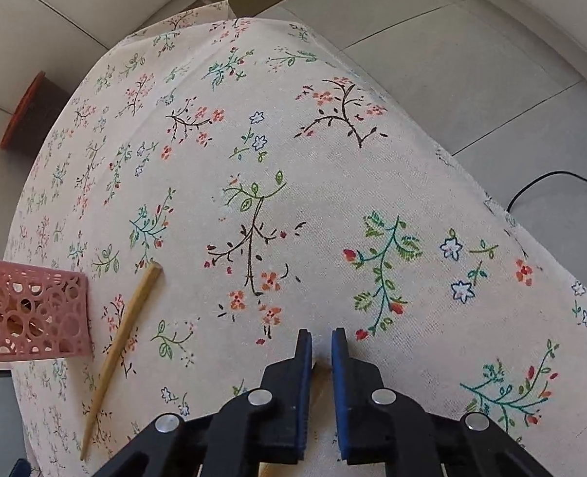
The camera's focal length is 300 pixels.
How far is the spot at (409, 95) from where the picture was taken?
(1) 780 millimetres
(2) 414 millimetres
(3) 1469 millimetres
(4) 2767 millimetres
2
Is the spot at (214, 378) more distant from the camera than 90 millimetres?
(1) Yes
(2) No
1
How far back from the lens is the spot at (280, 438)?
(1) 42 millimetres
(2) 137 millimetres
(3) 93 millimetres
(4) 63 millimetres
4
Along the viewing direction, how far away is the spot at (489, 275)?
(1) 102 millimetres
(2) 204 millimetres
1
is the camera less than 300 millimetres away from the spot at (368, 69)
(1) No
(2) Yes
1
